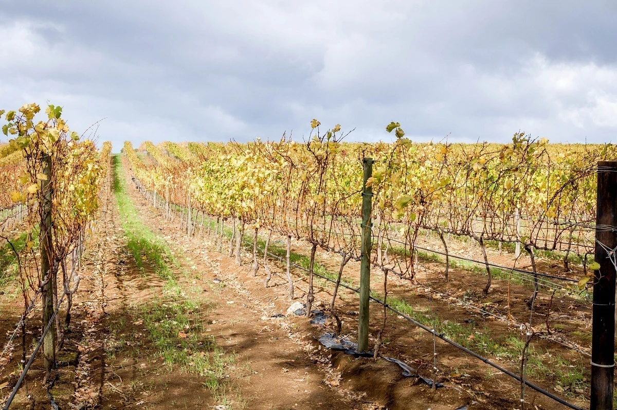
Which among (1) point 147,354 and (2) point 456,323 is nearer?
(1) point 147,354

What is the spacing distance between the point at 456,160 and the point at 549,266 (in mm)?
5304

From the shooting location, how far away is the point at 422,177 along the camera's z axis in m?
11.4

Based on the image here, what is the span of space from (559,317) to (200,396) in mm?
6298

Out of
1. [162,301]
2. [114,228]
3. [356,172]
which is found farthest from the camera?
[114,228]

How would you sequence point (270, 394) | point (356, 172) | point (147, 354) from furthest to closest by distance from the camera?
point (356, 172) → point (147, 354) → point (270, 394)

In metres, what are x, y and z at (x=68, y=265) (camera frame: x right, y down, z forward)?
(-6.44, 1.63, 11.20)

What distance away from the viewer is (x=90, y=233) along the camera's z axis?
6.30 m

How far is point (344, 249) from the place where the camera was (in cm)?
738

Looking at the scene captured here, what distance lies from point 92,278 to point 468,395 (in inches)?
355

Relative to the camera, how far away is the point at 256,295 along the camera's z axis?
28.9 feet

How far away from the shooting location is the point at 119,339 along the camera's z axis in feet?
20.6

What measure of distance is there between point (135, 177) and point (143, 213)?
19.3m

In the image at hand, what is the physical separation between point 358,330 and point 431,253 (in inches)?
330

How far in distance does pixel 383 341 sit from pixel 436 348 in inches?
28.2

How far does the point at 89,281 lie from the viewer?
31.2ft

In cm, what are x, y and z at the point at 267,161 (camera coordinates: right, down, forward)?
(-84, -88, 852)

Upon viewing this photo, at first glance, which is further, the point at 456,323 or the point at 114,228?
the point at 114,228

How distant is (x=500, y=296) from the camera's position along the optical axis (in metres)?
8.64

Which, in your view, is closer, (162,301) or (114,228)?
(162,301)

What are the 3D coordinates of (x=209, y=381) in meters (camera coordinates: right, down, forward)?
(-1.14, 2.03, 4.80)

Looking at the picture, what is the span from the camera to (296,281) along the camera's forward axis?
958cm

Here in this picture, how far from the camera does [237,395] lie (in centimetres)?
451
